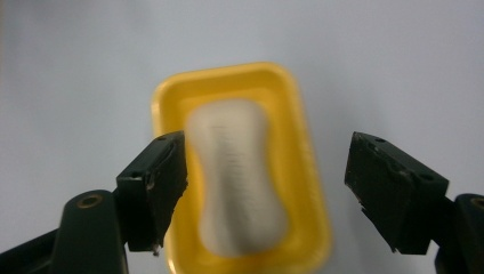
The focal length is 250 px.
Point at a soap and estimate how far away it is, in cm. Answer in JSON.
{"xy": [236, 176], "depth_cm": 13.7}
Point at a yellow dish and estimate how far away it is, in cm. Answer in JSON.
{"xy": [297, 166], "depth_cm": 15.5}
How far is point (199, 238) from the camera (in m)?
0.151
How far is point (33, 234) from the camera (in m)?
0.165
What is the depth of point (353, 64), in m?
0.203
